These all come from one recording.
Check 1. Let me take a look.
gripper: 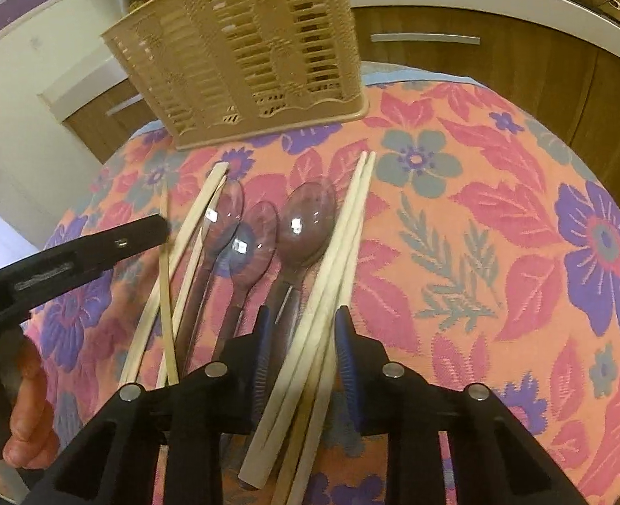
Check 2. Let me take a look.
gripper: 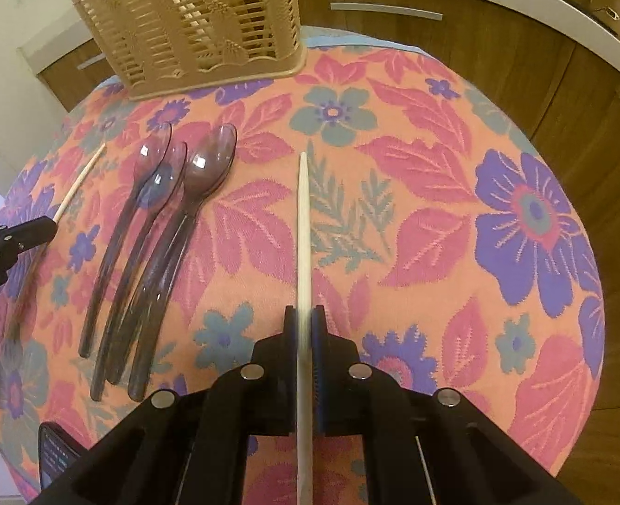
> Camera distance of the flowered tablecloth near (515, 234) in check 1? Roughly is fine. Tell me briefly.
5 inches or so.
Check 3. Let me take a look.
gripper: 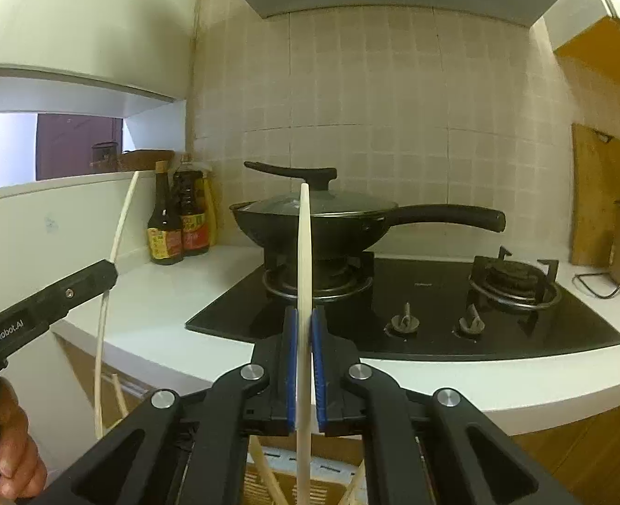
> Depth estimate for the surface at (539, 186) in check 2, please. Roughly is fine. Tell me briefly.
Looks like 6 inches.
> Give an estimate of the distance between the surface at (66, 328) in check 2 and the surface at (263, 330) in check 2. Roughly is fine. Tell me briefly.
Estimated: 6 inches.
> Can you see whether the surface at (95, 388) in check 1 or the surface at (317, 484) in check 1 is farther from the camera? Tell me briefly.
I'd go with the surface at (95, 388) in check 1.
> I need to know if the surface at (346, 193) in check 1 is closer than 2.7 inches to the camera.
no
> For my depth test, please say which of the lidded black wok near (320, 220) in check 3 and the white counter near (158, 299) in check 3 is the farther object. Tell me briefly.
the white counter
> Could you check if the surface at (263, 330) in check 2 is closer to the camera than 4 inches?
no
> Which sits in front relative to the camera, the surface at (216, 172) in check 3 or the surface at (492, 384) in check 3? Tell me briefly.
I'd say the surface at (492, 384) in check 3.
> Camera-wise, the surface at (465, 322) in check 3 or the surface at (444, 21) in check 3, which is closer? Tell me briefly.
The surface at (465, 322) in check 3 is nearer.
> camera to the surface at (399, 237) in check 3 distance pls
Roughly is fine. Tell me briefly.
It's 31 inches away.
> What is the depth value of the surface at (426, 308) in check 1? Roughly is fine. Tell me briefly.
5 inches.
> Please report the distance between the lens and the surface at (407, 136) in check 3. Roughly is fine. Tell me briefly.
Depth: 28 inches.
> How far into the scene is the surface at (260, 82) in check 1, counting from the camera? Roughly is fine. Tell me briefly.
Looks like 7 inches.
